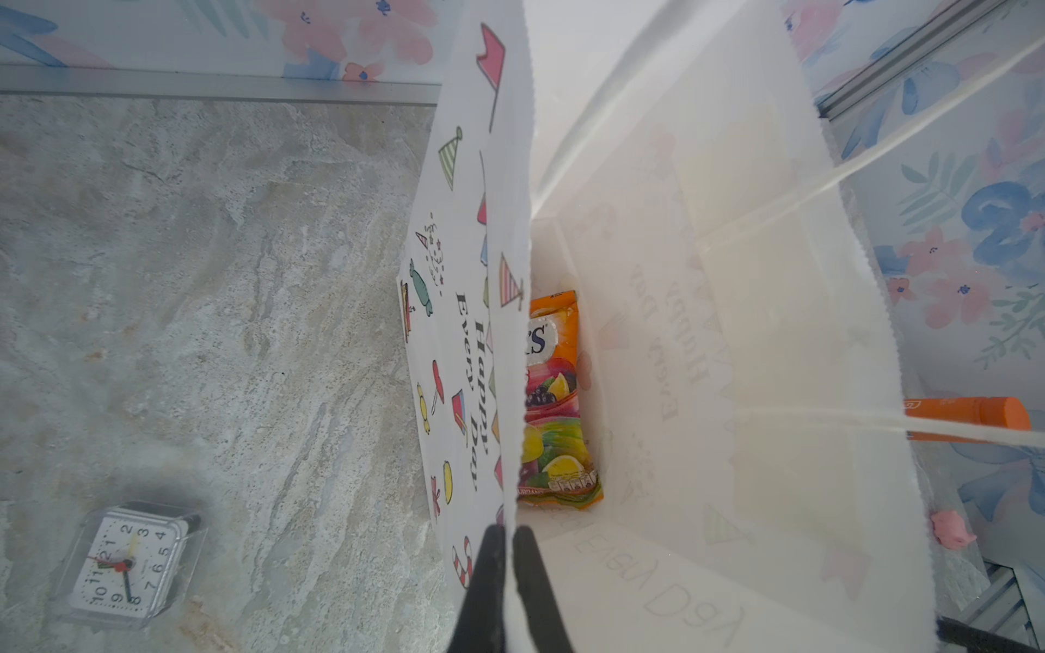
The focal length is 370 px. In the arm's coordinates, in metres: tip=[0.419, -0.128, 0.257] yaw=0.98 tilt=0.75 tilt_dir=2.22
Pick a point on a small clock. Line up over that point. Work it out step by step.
Small clock: pixel (128, 567)
Spot straight below the gripper: (454, 487)
Offset right in the picture ≈ -0.187 m
Offset up in the picture ≈ -0.051 m
Picture right, in the arm's axes = (cos(yaw), sin(yaw)) = (cos(0.98), sin(0.98)) = (0.557, 0.830)
Picture up, in the arm's axes = (-sin(yaw), cos(yaw)) = (-0.830, 0.557)
Move = offset right * picture right + offset up * picture up = -0.187 * (0.557, 0.830) + (-0.051) * (-0.830, 0.557) = (-0.062, -0.184) m
Goal = tip + move = (0.419, -0.128) + (-0.062, -0.184) = (0.357, -0.312) m
Length of the move = sqrt((-0.062)^2 + (-0.184)^2) = 0.194 m
Lined up before the move (within 0.02 m)? 0.194 >= 0.02, so no
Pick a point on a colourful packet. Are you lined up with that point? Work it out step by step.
Colourful packet: pixel (557, 474)
Spot straight below the gripper: (454, 487)
Offset right in the picture ≈ 0.094 m
Offset up in the picture ≈ -0.007 m (measured parallel to the ground, though from here the point appears above the landing spot)
Picture right, in the arm's axes = (cos(yaw), sin(yaw)) = (cos(0.98), sin(0.98)) = (0.557, 0.830)
Picture up, in the arm's axes = (-sin(yaw), cos(yaw)) = (-0.830, 0.557)
Move = offset right * picture right + offset up * picture up = 0.094 * (0.557, 0.830) + (-0.007) * (-0.830, 0.557) = (0.058, 0.074) m
Goal = tip + move = (0.419, -0.128) + (0.058, 0.074) = (0.477, -0.054) m
Length of the move = sqrt(0.058^2 + 0.074^2) = 0.094 m
Lined up (within 0.02 m)? 0.094 >= 0.02, so no
